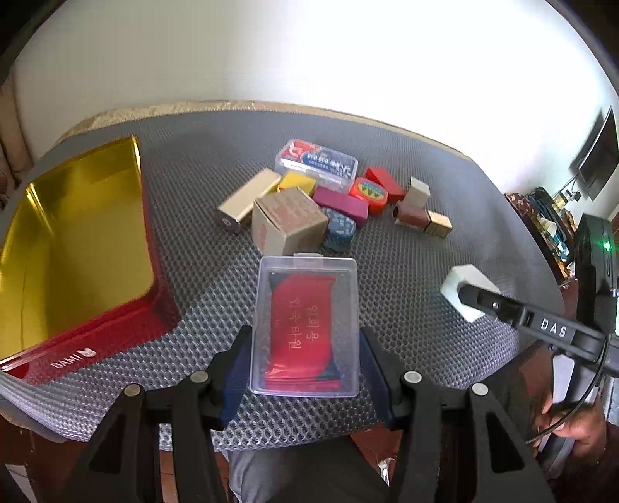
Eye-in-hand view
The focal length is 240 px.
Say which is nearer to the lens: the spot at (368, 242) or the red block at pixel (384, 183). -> spot at (368, 242)
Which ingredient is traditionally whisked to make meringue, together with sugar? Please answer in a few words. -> Egg whites
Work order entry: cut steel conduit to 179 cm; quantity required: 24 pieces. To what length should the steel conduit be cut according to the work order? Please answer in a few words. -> 179 cm
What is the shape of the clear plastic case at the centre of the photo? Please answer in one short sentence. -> The clear plastic case is rectangular with rounded corners.
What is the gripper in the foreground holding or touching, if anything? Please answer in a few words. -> A clear plastic case with a red packet inside
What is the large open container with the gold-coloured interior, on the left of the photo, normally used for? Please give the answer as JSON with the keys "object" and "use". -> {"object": "open container with a gold-coloured interior", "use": "holding or storing items"}
